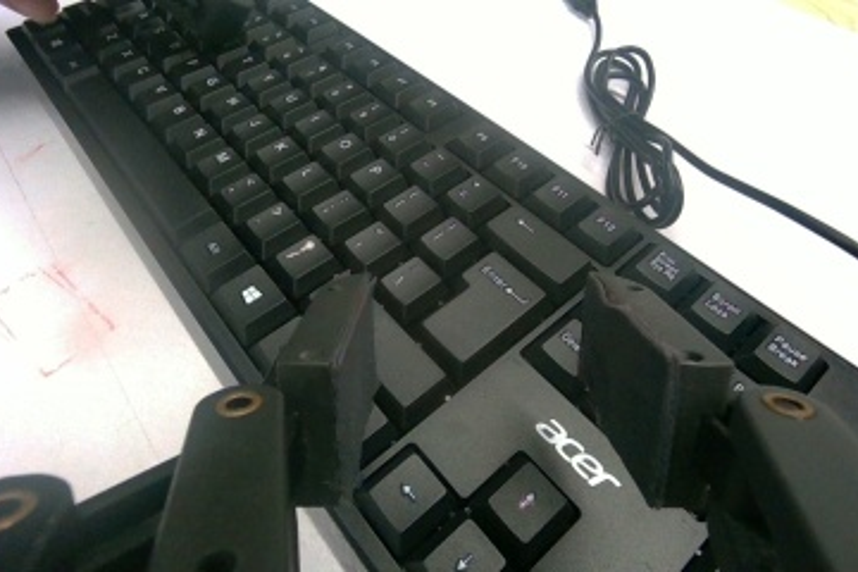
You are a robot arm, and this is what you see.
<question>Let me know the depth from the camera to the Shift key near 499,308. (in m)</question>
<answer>From the viewpoint of this photo, the Shift key near 499,308 is 0.144 m away.</answer>
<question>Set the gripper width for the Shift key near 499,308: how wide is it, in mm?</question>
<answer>Measured across, the Shift key near 499,308 comes to 20 mm.</answer>
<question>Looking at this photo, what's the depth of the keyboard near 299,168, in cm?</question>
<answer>The range from the camera to the keyboard near 299,168 is 18.5 cm.</answer>
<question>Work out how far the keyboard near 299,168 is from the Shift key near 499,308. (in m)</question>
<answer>As the crow flies, the keyboard near 299,168 to the Shift key near 499,308 is 0.092 m.</answer>
